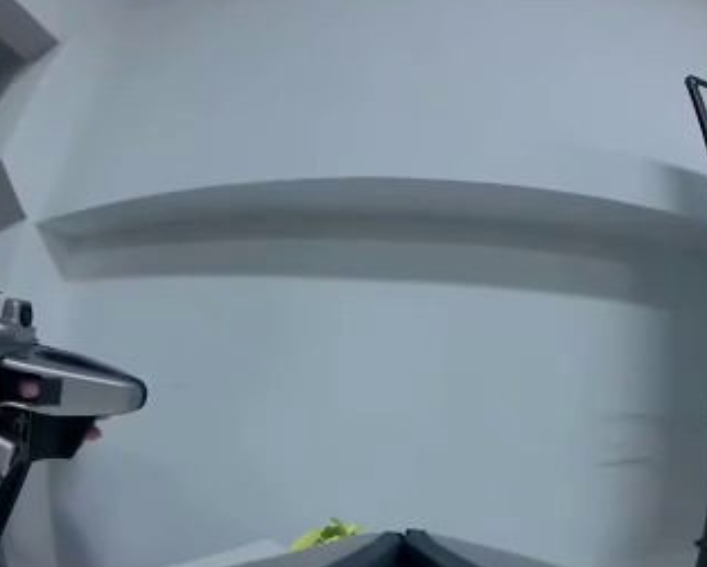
more remote of the point at x=299, y=66 and the point at x=315, y=156:
the point at x=299, y=66
the point at x=132, y=358 to the point at x=315, y=156 dist:
709 mm
the point at x=132, y=358 or the point at x=534, y=556 farther away:
the point at x=132, y=358
less depth (the point at x=588, y=394 vs the point at x=540, y=269):
the point at x=588, y=394
depth at the point at x=315, y=62:
837 mm
spatial distance the point at x=299, y=66 to the point at x=540, y=269:
768 mm
